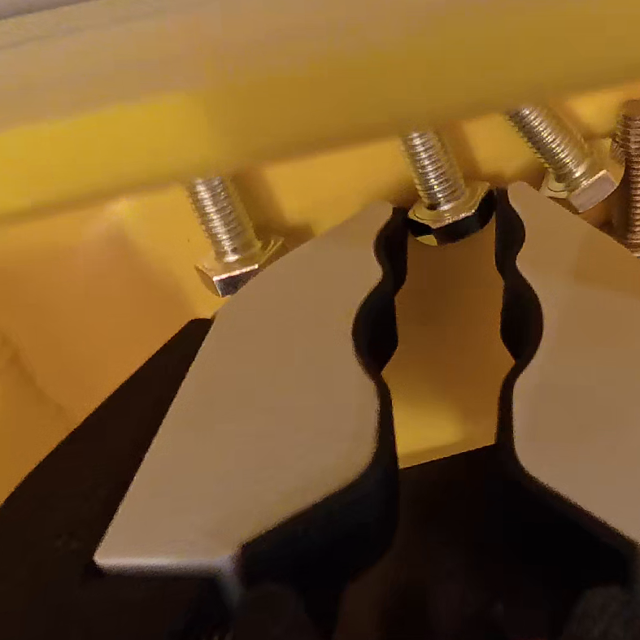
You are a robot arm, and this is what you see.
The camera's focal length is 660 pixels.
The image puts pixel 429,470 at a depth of 7 inches.
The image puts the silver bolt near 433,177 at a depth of 5 inches.
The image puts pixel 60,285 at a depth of 6 inches.
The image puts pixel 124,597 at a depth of 3 inches.
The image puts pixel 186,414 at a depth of 3 inches.
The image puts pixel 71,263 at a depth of 6 inches.
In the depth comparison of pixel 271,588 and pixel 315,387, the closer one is pixel 271,588.
